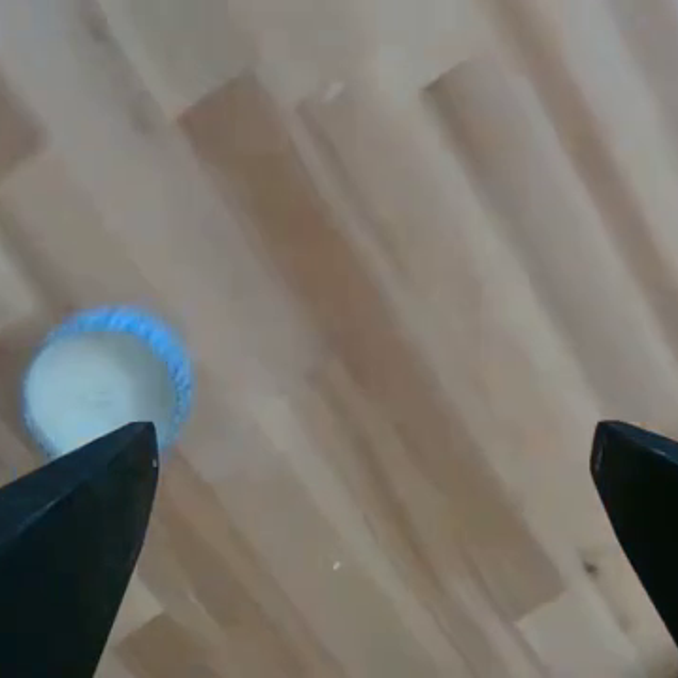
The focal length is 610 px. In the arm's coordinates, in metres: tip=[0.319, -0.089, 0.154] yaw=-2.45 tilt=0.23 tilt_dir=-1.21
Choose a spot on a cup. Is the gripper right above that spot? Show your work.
Cup: pixel (108, 385)
Going straight down, the gripper lands at: (326, 328)
Error right in the picture ≈ -0.087 m
Error up in the picture ≈ -0.019 m
Picture right, in the arm's axes = (cos(yaw), sin(yaw)) = (cos(-2.45), sin(-2.45)) = (-0.770, -0.638)
Picture up, in the arm's axes = (-sin(yaw), cos(yaw)) = (0.638, -0.770)
Move = error right * picture right + error up * picture up = -0.087 * (-0.770, -0.638) + (-0.019) * (0.638, -0.770) = (0.055, 0.070) m
Target = tip + move = (0.319, -0.089) + (0.055, 0.070) = (0.374, -0.019) m
Length of the move = sqrt(0.055^2 + 0.070^2) = 0.089 m
Lined up (within 0.02 m)? 0.089 >= 0.02, so no
